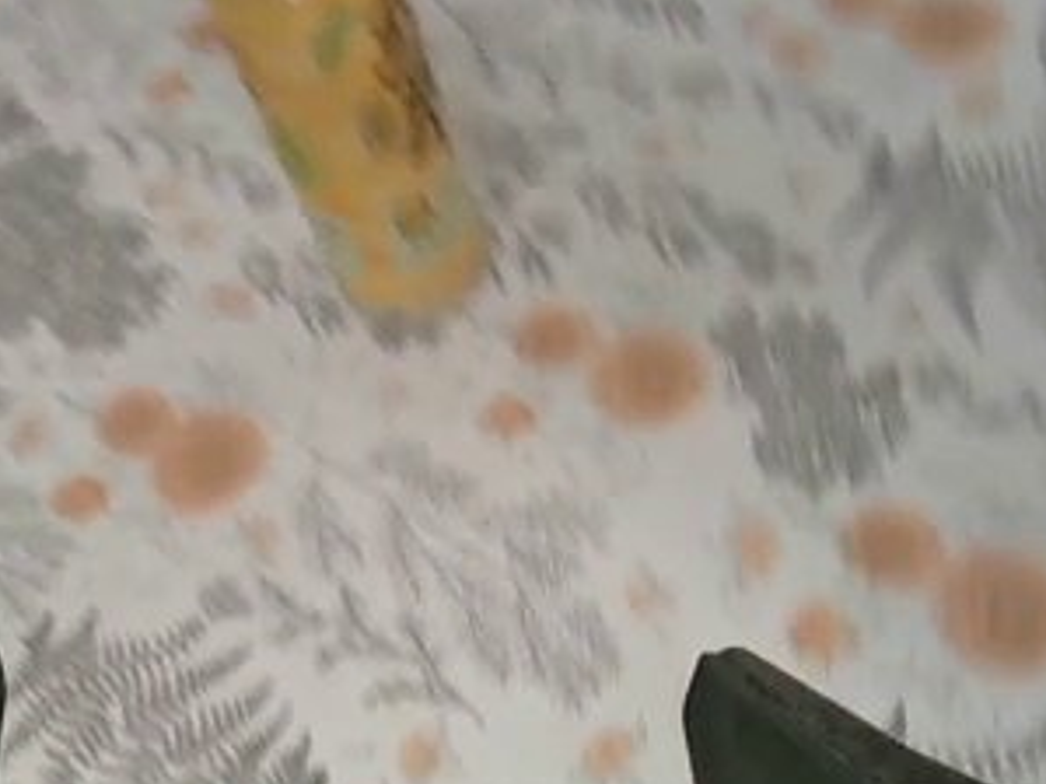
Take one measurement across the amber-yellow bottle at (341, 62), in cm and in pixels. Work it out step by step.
Actual size ~ 5.7 cm
Endpoints: (250, 90), (421, 38)
Apparent size = sqrt((421 - 250)**2 + (90 - 38)**2) = 179 px
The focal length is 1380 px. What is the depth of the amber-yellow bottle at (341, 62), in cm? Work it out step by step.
Distance = focal length * actual size / apparent size = 1380 * 5.7 / 179 = 43.9 cm
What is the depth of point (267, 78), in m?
0.436
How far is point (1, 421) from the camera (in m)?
0.588
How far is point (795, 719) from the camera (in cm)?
11.6
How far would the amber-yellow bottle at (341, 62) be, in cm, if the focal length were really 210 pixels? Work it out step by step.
Distance = focal length * actual size / apparent size = 210 * 5.7 / 179 = 6.7 cm
